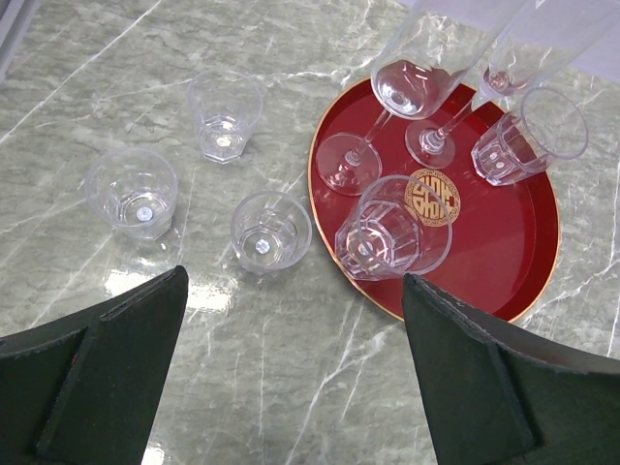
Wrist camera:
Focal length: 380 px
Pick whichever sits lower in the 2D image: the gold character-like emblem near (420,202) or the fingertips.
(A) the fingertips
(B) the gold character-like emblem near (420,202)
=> (A)
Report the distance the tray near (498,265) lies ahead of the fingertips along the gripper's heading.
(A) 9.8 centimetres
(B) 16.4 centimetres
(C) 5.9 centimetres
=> (B)
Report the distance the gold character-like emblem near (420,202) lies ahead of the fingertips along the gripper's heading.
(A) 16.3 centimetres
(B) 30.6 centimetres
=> (A)
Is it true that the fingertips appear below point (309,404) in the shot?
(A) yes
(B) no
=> (B)
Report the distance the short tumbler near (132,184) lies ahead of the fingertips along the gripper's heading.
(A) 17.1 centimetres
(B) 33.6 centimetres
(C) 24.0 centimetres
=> (A)
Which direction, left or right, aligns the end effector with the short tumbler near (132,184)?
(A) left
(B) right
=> (A)
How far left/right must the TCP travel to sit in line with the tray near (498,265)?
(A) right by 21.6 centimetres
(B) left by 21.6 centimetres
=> (A)
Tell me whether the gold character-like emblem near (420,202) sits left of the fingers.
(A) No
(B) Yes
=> (A)
